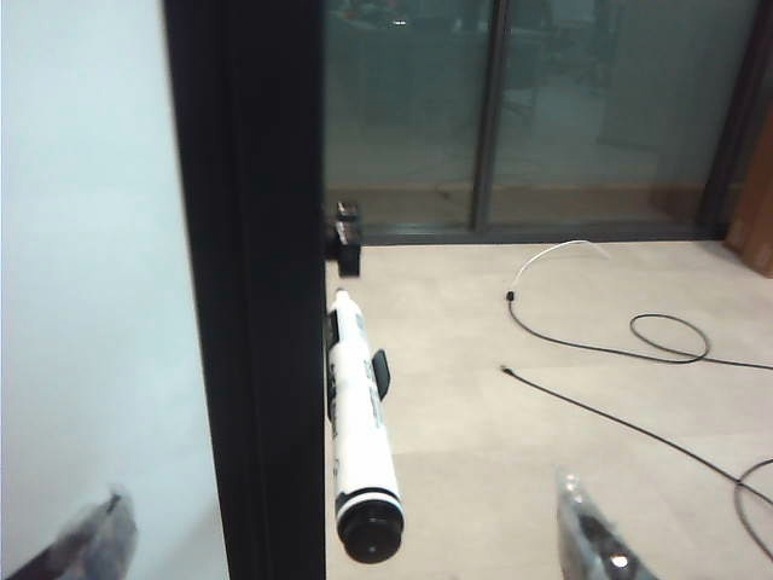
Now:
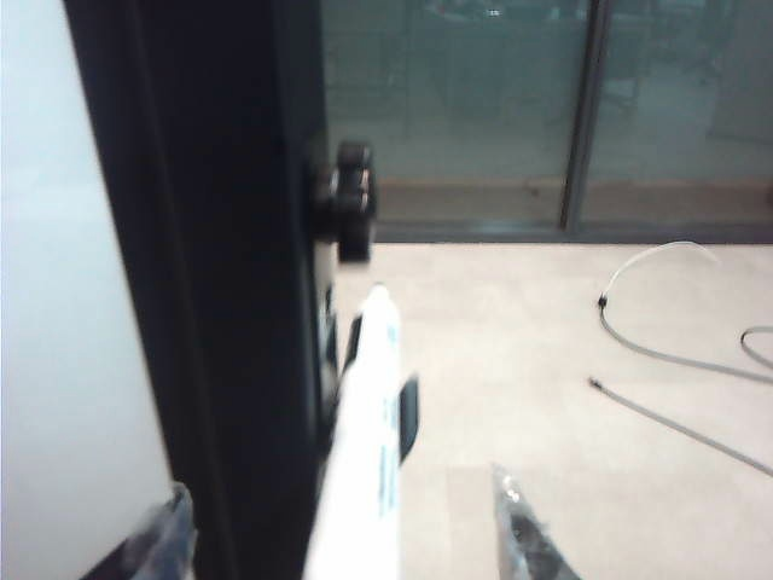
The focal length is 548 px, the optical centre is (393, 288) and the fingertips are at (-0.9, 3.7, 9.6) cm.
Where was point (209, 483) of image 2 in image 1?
[254, 425]
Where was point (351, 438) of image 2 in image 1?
[351, 383]
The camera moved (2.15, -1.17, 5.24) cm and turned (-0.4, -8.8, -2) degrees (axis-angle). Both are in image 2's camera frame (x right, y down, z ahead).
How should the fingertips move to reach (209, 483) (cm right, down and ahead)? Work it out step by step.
Same point in image 1: (254, 425)
Lens distortion: small
Without the rotation = (254, 425) rotated by (0.4, 8.8, 2) degrees = (337, 414)
Disparity in x = 337 − 209 = 128 px
Pixels from centre = 337 − 393 = -56 px
Depth = (focal length × move right − pixels from centre × move ahead) / disparity = (548 × 2.15 − (-56) × 5.24) / 128 = (1178.2 − (-293.44)) / 128 = 1471.64 / 128 = 11.5 cm
Right of the camera = (x − centre x) × depth / focal length = (209 − 393) × 11.5 / 548 = -3.9 cm
Down from the camera = (y − centre y) × depth / focal length = (483 − 288) × 11.5 / 548 = 4.1 cm
From the fingertips = (right, down, depth) − fingertips = (-3.9, 4.1, 11.5) − (-0.9, 3.7, 9.6) = (-3.0, 0.4, 1.9) cm
If I closed now, would that point be between the fingertips? maybe
